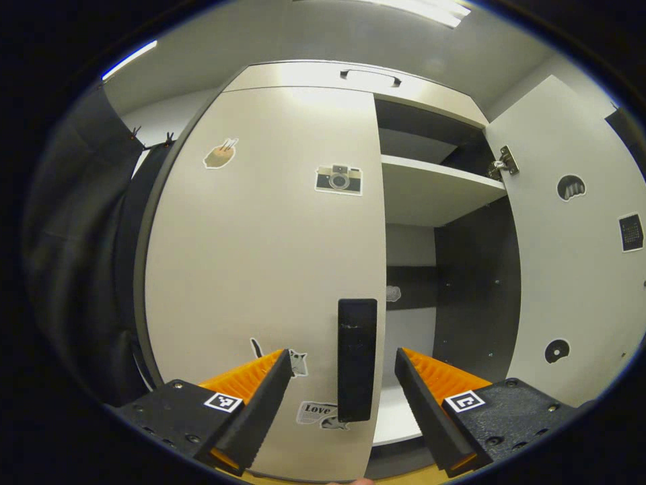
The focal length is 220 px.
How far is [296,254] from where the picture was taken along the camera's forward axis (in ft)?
0.656

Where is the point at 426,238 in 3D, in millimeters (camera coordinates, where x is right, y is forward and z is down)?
(264, 502, -12)

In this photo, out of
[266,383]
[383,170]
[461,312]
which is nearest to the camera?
[266,383]

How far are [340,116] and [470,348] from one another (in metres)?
0.527

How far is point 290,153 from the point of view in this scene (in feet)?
0.741

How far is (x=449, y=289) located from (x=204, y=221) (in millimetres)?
500

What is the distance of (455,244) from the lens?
424 millimetres

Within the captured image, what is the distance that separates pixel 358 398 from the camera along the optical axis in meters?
0.143

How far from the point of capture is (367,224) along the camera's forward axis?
21.4 centimetres

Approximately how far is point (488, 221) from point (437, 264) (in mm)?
211

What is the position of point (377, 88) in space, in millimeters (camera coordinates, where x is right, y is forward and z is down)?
(85, 272, -303)

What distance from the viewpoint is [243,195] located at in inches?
8.23

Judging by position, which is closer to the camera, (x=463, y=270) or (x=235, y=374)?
(x=235, y=374)

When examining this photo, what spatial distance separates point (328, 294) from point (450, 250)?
0.383 metres

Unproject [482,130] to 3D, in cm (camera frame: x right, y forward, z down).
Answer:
(30.9, 28.4, -26.0)

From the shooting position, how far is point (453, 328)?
0.387 metres

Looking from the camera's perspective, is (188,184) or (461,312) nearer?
(188,184)

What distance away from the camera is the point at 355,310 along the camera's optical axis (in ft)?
0.528

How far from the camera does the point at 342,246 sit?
0.206 metres

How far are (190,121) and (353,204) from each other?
285mm

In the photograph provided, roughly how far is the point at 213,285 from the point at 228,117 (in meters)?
0.255

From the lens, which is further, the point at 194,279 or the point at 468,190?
the point at 468,190

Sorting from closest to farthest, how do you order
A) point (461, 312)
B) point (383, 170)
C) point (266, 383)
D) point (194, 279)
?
point (266, 383) → point (194, 279) → point (383, 170) → point (461, 312)
